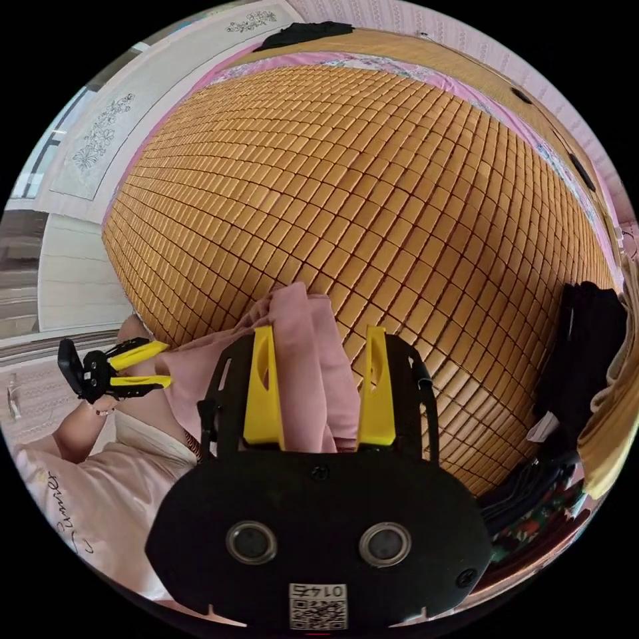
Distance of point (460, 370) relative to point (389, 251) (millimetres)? Close to 176 millimetres.
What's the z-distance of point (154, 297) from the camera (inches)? Estimated at 12.2 inches.
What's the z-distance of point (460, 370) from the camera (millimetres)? I'd estimate 196 millimetres.
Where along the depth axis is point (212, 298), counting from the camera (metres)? 0.269 metres from the camera.
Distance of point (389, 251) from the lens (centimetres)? That's 21.0 centimetres.
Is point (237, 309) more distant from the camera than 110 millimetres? yes
